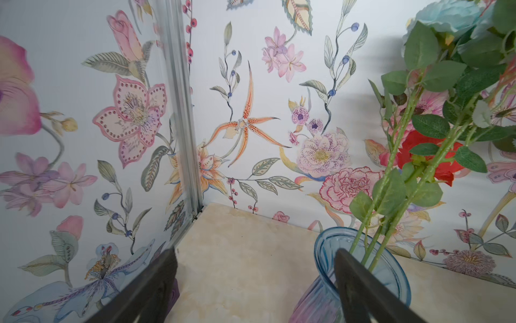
Query: Aligning with the stem seen at (45, 128). Lateral correction? Vertical correction? Reply in plain English.
Result: Lining up the fingers on the stem seen at (45, 128) means moving them 28.9 cm left and 0.9 cm up.
